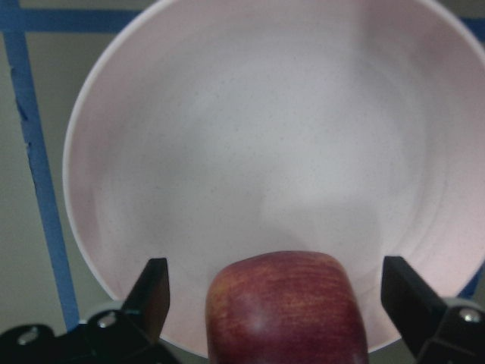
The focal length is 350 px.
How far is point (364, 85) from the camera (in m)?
0.153
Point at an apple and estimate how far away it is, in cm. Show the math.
Position in the image: (284, 315)
Endpoints: (206, 307), (358, 307)
Span in pixels = 358 - 206 = 152 px
Physical span ≈ 5.5 cm
Depth = focal length × physical span / span in pixels = 350 × 5.5 / 152 = 12.7 cm
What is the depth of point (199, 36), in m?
0.139
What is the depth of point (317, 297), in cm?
11.9
